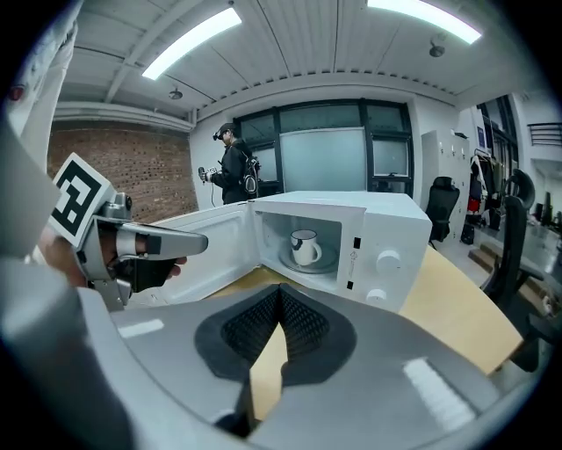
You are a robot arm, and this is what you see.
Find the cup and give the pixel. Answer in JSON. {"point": [305, 248]}
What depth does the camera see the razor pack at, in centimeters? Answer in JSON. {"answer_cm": null}
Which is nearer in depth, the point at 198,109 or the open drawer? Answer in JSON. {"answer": null}
